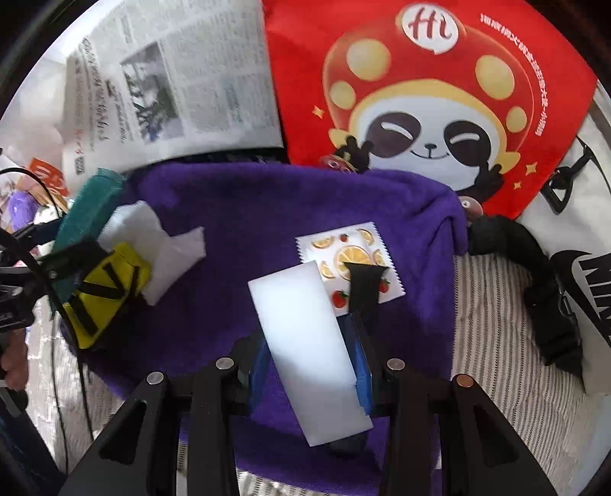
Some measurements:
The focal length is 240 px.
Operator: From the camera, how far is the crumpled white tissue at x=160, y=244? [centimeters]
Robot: The camera is 16.8 centimeters from the crumpled white tissue at x=160, y=244.
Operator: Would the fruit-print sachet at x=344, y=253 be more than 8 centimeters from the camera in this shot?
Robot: Yep
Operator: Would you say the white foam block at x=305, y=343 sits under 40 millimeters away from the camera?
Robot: Nope
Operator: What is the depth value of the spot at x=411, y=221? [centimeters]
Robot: I'd say 16.4 centimeters.
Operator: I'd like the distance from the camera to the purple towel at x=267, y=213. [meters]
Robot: 0.193 meters from the camera.
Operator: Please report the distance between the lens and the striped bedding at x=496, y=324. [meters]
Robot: The striped bedding at x=496, y=324 sits about 0.139 meters away.
